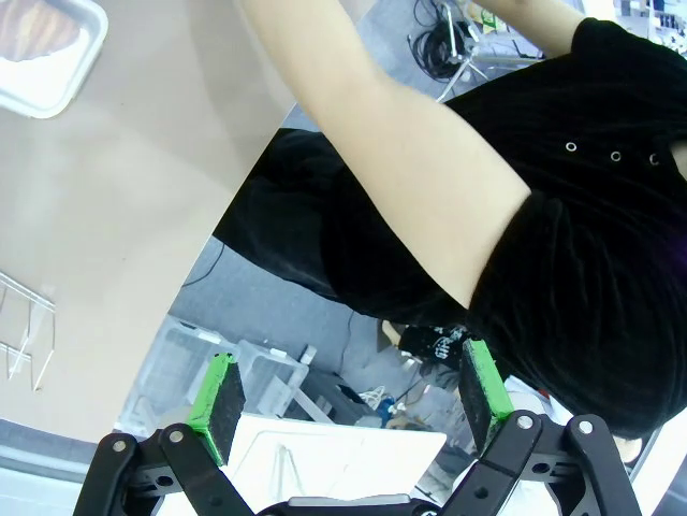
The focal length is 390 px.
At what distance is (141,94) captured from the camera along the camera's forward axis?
0.398 m

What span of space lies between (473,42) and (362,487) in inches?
94.64

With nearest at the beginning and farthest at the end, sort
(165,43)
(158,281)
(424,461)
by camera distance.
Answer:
(165,43), (158,281), (424,461)

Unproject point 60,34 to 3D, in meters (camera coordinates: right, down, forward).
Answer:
(-0.300, -0.247, 0.281)

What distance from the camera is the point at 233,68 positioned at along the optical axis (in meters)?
0.464

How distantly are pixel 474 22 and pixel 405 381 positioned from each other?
261.3cm

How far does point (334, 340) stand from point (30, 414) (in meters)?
1.889

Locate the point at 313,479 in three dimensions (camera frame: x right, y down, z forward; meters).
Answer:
(-0.076, 0.566, 0.933)

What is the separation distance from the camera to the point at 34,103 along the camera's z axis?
1.026 ft

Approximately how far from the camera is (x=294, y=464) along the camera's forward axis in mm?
836

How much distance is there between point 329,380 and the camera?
86.82 inches

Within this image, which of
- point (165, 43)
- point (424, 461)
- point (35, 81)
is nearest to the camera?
point (35, 81)

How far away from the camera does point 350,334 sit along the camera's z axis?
2.322 meters

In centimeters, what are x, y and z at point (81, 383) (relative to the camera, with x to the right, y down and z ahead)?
(-37.5, 16.6, 45.4)

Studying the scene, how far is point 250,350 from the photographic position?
1756 millimetres

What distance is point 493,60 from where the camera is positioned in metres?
2.021

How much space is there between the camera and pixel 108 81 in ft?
1.198

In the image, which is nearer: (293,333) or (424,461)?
(424,461)

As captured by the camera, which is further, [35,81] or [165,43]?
[165,43]

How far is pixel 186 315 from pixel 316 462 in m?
0.921

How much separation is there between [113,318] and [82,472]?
149.2 centimetres

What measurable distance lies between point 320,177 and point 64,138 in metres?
0.386

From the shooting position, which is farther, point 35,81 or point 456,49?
point 456,49
